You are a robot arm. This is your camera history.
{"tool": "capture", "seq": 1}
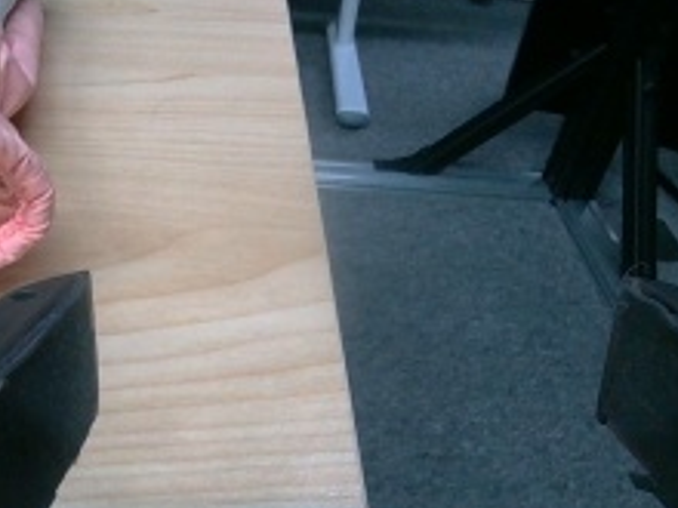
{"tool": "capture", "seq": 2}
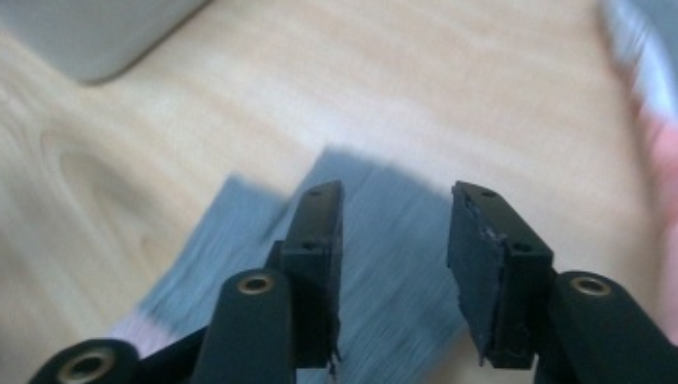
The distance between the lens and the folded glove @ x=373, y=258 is 0.16 m.
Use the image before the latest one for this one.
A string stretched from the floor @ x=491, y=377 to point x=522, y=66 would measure 0.63 m.
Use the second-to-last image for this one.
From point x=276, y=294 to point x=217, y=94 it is 0.11 m.
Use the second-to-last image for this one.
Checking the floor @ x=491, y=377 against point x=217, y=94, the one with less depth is point x=217, y=94.
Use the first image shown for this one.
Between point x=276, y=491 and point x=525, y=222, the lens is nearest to point x=276, y=491.
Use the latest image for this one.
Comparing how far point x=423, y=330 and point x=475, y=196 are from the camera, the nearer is point x=475, y=196.
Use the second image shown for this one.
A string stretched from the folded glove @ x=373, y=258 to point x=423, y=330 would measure 0.03 m.
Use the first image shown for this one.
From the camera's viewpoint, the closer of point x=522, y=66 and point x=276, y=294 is point x=276, y=294.
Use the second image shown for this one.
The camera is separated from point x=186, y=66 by 0.26 m.
